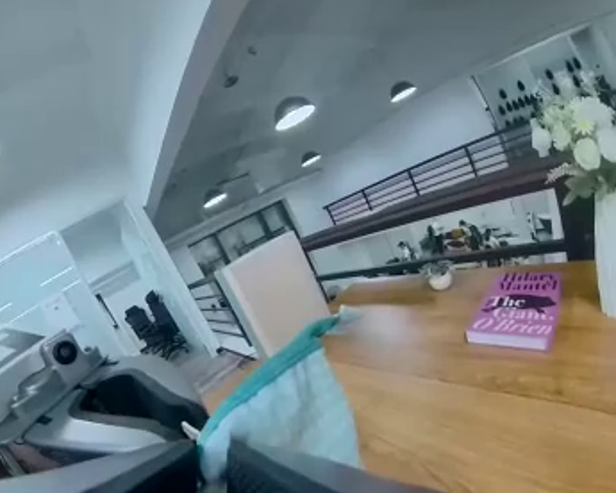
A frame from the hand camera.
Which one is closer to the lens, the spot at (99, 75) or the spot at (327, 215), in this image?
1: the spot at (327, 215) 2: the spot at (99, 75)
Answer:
2
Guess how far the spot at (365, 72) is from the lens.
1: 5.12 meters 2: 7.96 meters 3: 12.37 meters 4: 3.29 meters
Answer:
1
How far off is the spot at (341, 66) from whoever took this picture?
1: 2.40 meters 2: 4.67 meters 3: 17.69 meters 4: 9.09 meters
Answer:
2
